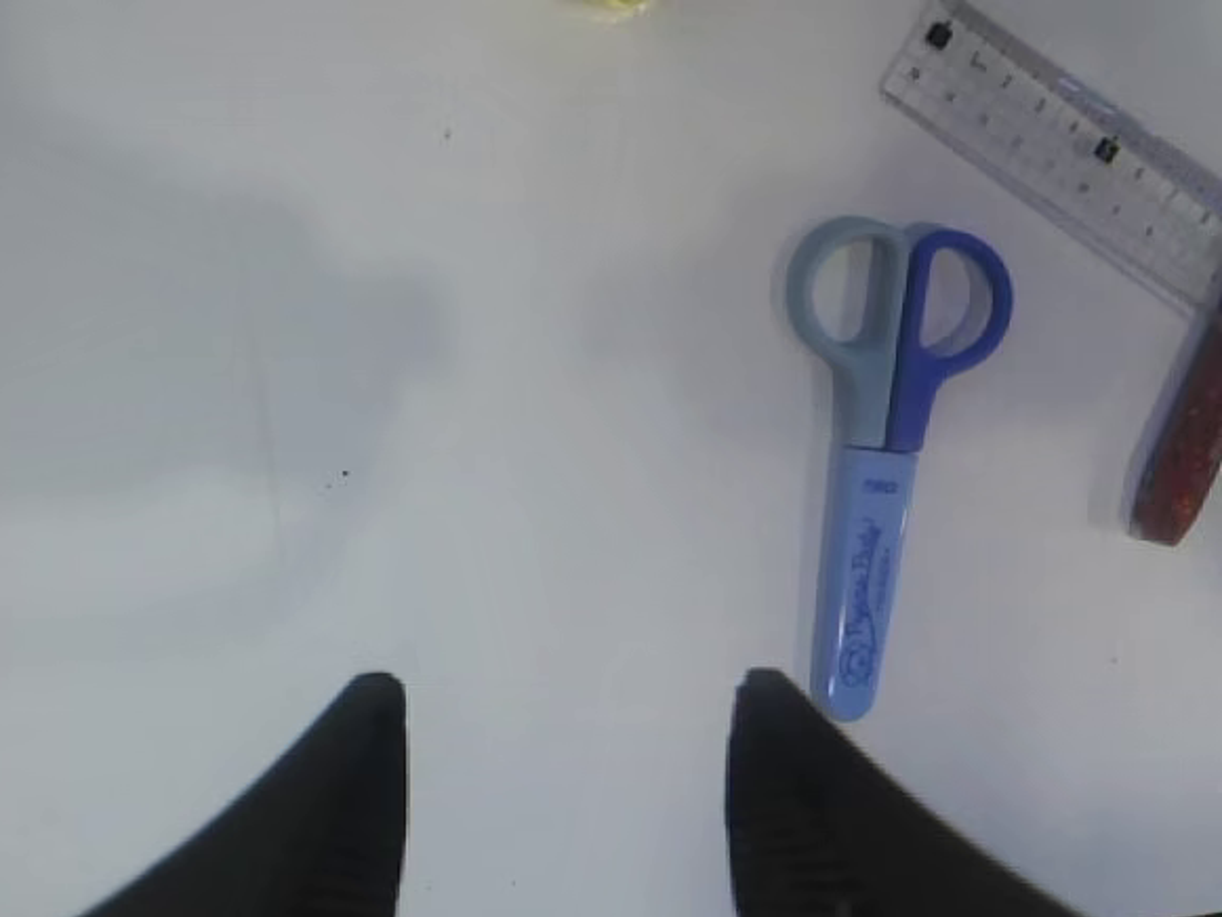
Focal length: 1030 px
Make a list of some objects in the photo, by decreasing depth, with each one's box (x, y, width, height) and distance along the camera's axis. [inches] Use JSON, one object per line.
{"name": "dark red pocket knife", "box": [1132, 307, 90, 238], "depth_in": 10.4}
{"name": "clear plastic ruler", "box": [881, 0, 341, 311], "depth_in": 10.1}
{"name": "blue scissors", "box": [787, 217, 227, 504], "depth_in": 9.9}

